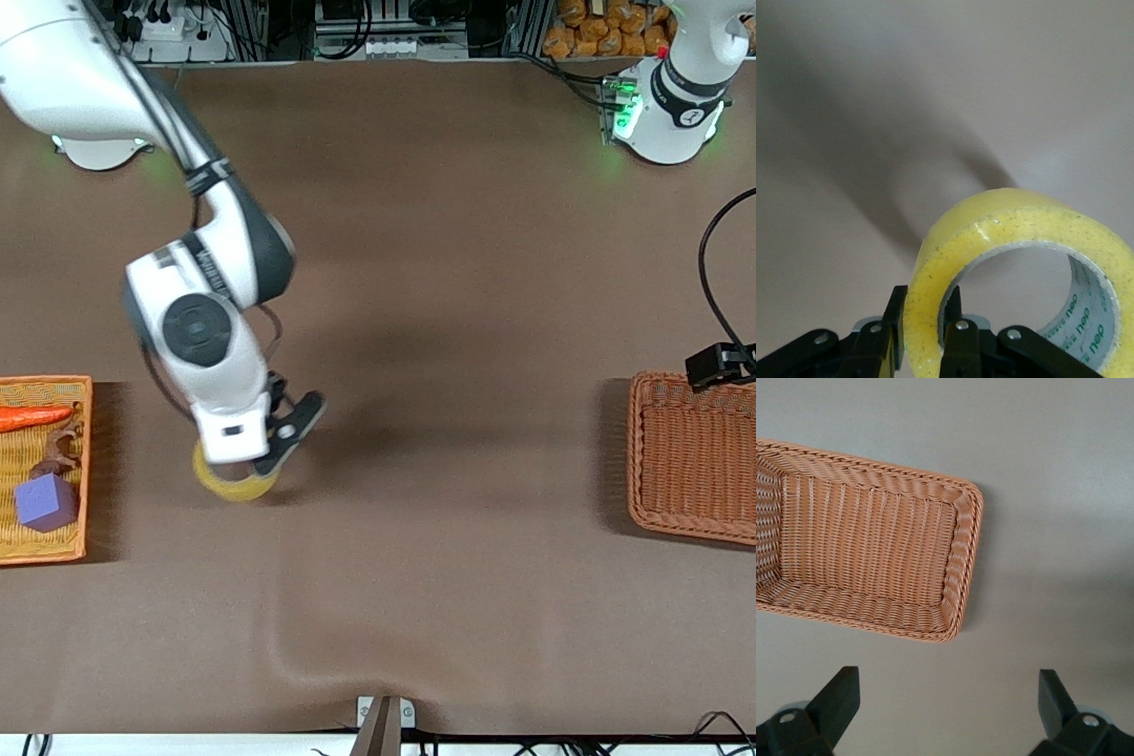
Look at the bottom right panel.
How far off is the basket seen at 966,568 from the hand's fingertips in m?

Estimated at 0.288 meters.

